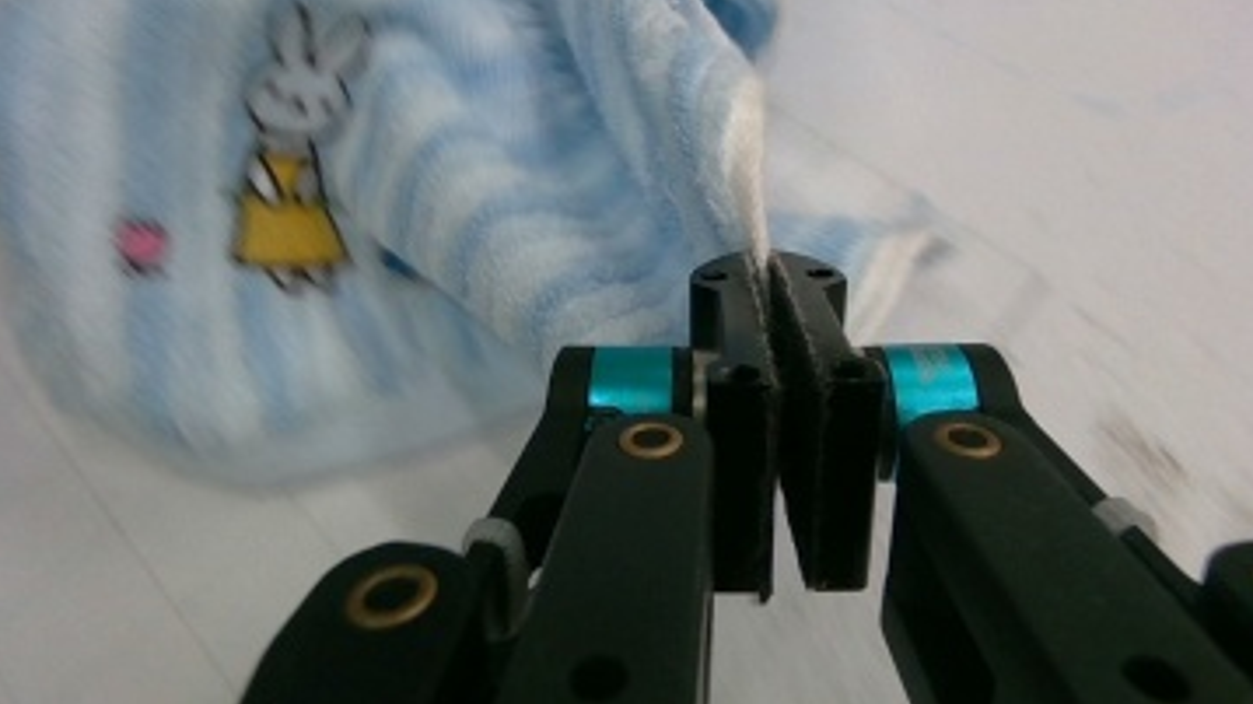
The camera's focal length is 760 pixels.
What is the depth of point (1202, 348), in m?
0.17
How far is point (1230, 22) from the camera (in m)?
0.23
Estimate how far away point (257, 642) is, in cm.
12.5
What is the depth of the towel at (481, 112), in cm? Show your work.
Actual size ≈ 18.6 cm
Endpoints: (7, 245), (776, 31)
Apparent size = √((776 − 7)² + (245 − 31)²) = 798 px
Depth = focal length × actual size / apparent size = 760 × 18.6 / 798 = 17.7 cm
